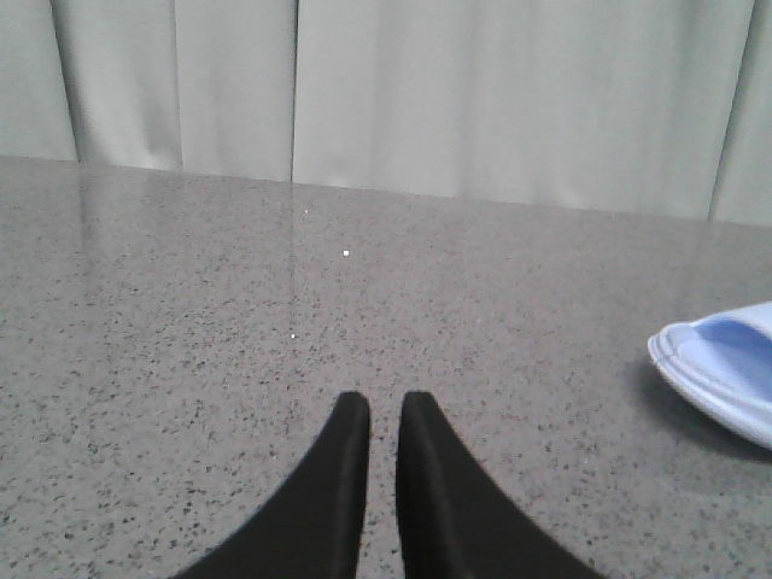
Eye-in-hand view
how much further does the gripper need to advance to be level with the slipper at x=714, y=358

17.1 centimetres

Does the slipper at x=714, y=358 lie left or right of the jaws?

Right

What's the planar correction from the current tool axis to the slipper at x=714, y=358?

17.0 centimetres right; 8.0 centimetres down

